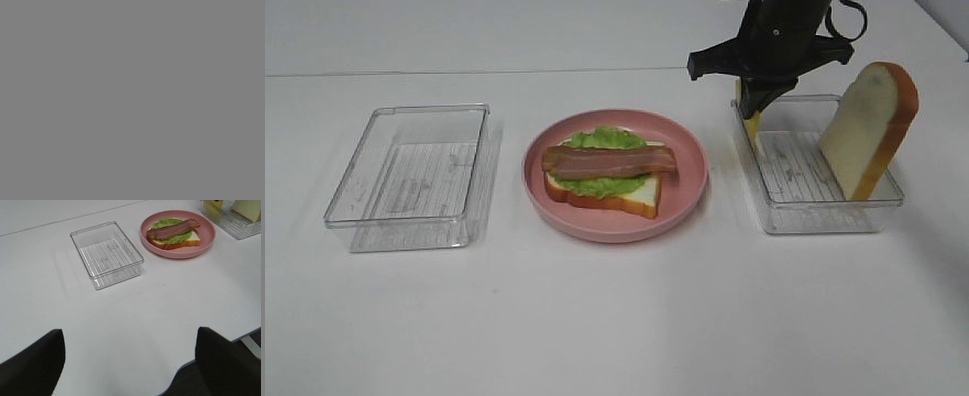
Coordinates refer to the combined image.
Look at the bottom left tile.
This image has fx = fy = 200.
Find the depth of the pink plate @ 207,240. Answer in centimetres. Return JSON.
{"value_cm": 55.8}

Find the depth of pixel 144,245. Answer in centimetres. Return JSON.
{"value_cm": 57.9}

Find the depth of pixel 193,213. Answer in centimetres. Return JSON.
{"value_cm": 61.7}

